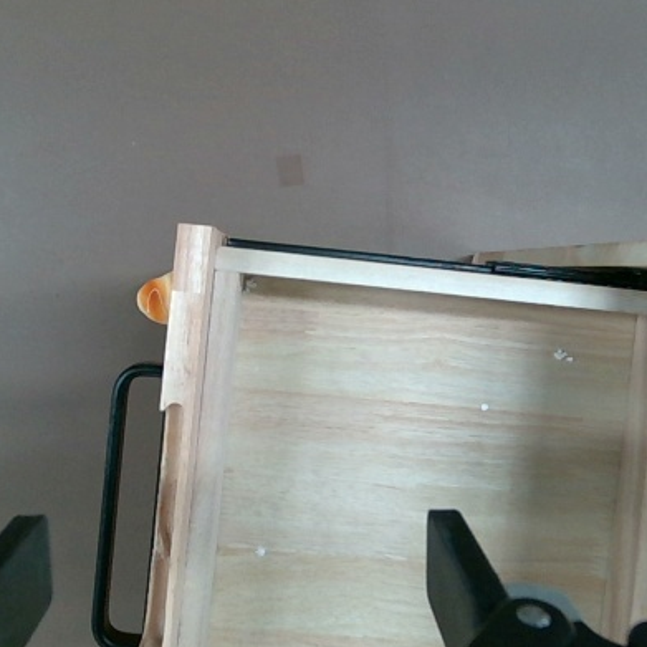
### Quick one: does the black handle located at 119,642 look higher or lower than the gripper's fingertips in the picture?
lower

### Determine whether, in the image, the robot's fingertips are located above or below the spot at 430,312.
below

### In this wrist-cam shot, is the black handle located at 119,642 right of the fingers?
no

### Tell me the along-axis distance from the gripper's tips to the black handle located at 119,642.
about 16.9 centimeters

